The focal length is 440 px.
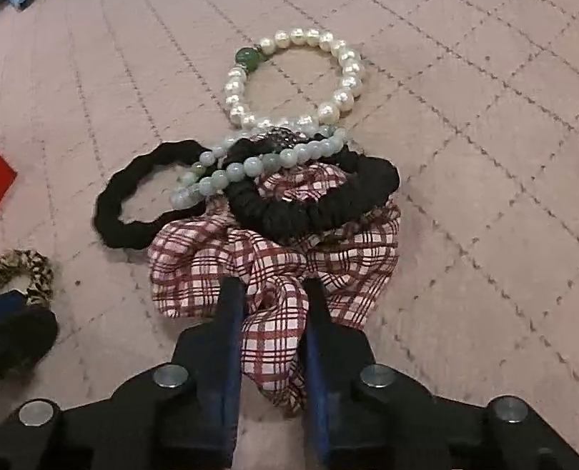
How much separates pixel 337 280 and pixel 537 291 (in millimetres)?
62

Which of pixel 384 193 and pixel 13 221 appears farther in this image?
pixel 13 221

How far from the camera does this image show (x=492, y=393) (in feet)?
0.354

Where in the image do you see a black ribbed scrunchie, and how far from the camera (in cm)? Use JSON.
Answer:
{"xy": [319, 207], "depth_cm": 12.2}

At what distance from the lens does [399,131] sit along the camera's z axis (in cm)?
16.1

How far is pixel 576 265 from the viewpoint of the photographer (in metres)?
0.116

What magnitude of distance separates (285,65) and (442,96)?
7.8 cm

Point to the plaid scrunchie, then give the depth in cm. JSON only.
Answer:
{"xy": [274, 262], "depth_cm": 11.9}

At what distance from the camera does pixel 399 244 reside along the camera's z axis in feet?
0.458

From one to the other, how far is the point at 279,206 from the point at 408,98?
0.081 metres

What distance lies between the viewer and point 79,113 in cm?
22.9

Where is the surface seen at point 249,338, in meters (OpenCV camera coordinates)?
(-0.010, 0.026, 0.108)

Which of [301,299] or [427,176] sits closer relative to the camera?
[301,299]

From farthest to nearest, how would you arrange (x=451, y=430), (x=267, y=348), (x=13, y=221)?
(x=13, y=221) > (x=267, y=348) > (x=451, y=430)

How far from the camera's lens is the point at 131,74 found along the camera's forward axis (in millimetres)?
234

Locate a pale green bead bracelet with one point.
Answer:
(252,163)

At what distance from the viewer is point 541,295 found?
116 mm

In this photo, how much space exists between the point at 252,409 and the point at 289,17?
0.642ft

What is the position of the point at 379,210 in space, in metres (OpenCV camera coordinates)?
(0.027, -0.007, 0.130)

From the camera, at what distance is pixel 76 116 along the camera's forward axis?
0.229m
